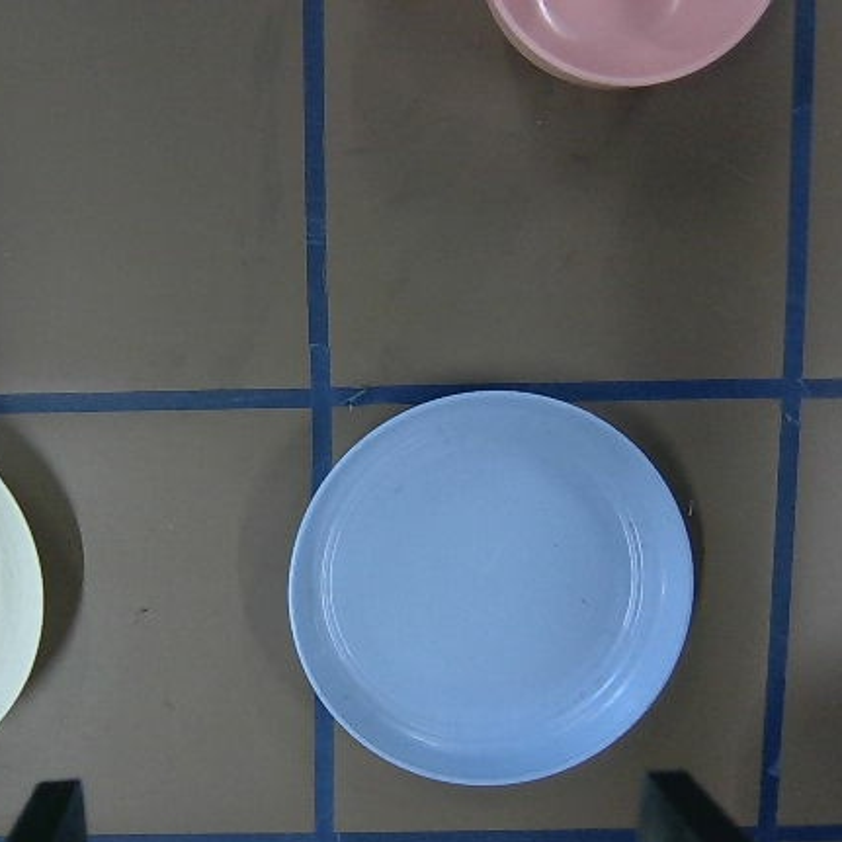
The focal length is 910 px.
**Question:** is the gripper right of the pink plate at (608, 43)
1) No
2) Yes
**Answer:** 1

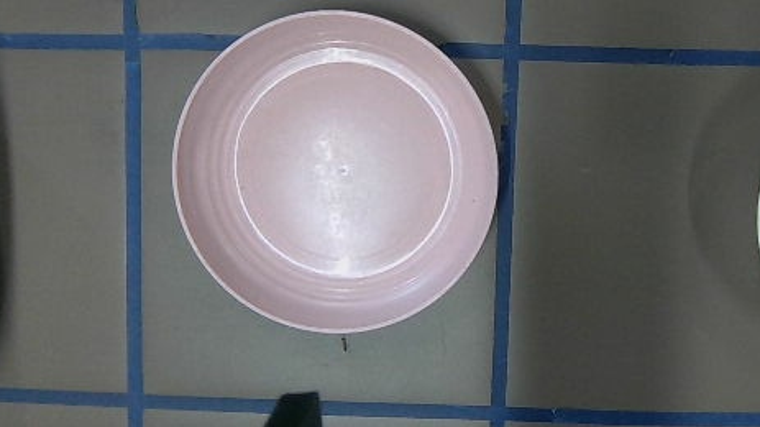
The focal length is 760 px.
**Question:** is the gripper right of the pink plate at (334, 155)
1) Yes
2) No
**Answer:** 1

